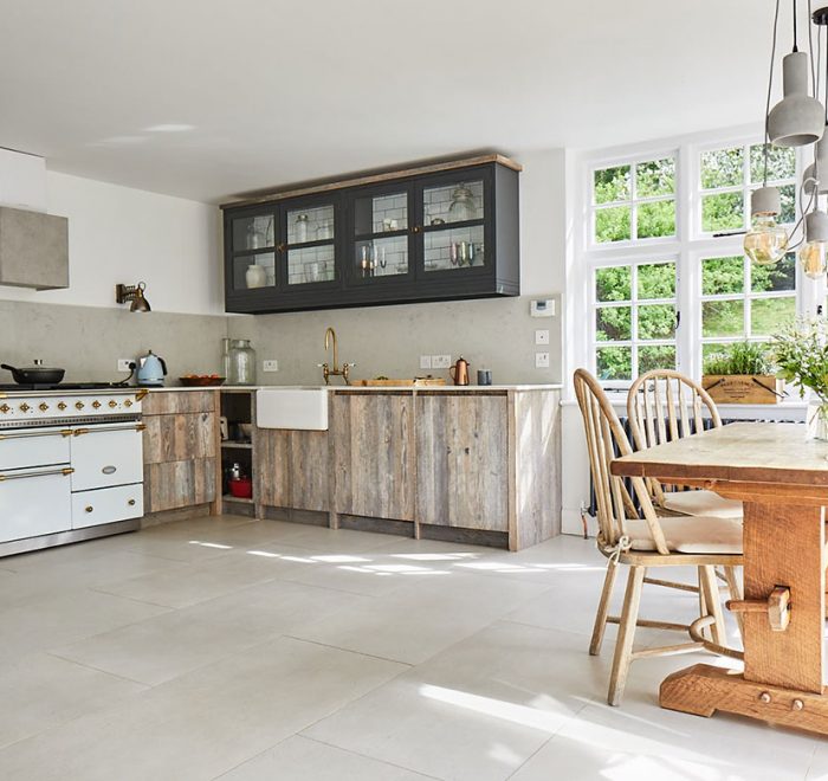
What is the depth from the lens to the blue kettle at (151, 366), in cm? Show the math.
Opposite edges: (150, 350), (150, 386)
Physical span parallel to the image plane ~ 26.1 cm
Span in the image = 386 - 350 = 36 px
Focal length ~ 790 px
Distance from the camera = focal length * physical span / span in the image = 790 * 26.1 / 36 = 572.8 cm
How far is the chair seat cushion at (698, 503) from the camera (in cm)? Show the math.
Opposite edges: (663, 500), (742, 506)
Physical span parallel to the image plane ~ 29.7 cm
Span in the image = sqrt((742 - 663)**2 + (506 - 500)**2) = 79 px
Distance from the camera = focal length * physical span / span in the image = 790 * 29.7 / 79 = 297.0 cm
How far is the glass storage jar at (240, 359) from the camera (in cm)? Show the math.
Opposite edges: (240, 339), (240, 385)
Physical span parallel to the image plane ~ 37.9 cm
Span in the image = 385 - 339 = 46 px
Distance from the camera = focal length * physical span / span in the image = 790 * 37.9 / 46 = 650.9 cm
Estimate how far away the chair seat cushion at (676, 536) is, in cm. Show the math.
Opposite edges: (627, 535), (742, 535)
Physical span parallel to the image plane ~ 34.7 cm
Span in the image = 742 - 627 = 115 px
Distance from the camera = focal length * physical span / span in the image = 790 * 34.7 / 115 = 238.4 cm
